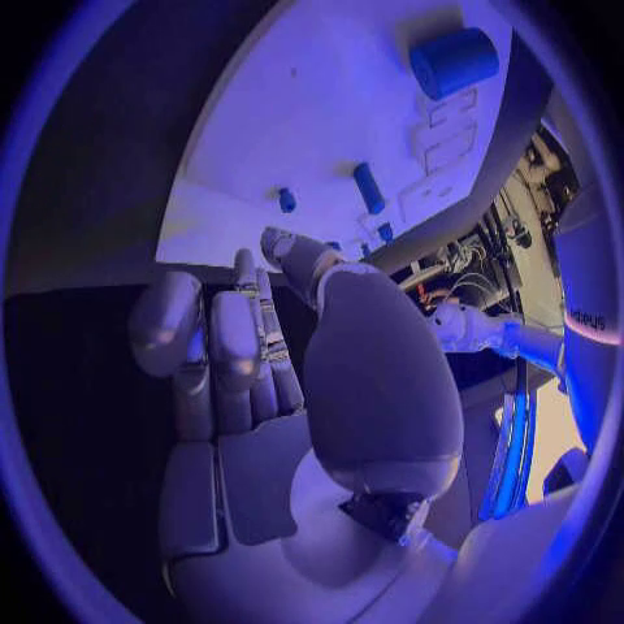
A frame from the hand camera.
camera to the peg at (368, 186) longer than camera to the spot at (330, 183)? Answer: No.
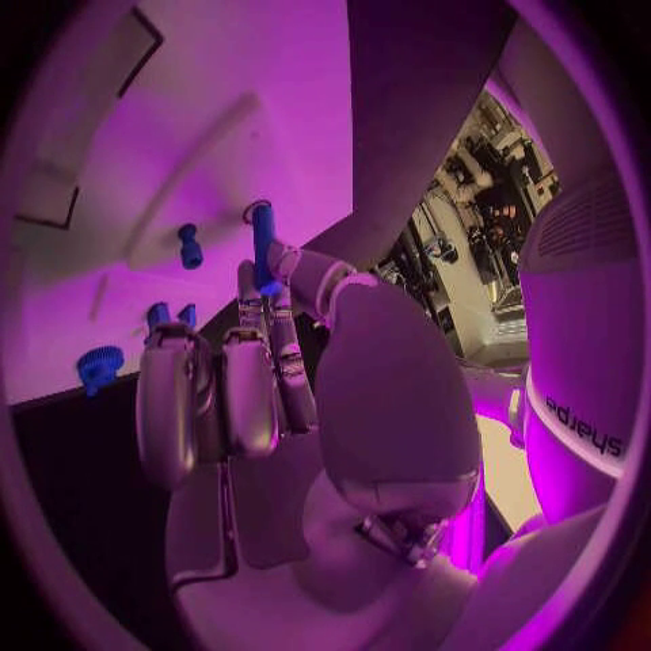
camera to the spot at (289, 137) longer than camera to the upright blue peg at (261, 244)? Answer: No.
